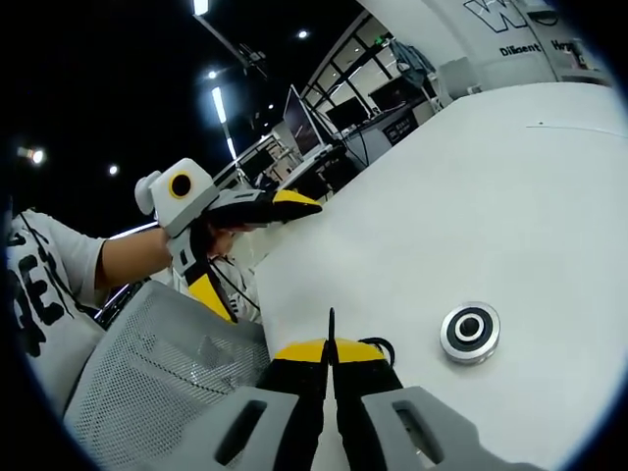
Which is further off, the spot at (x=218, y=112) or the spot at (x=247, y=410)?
spot at (x=218, y=112)
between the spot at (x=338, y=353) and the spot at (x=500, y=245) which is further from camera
spot at (x=500, y=245)
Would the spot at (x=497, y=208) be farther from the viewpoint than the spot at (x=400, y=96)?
no
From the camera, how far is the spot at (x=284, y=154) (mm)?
3694
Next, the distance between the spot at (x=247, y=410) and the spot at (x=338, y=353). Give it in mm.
52
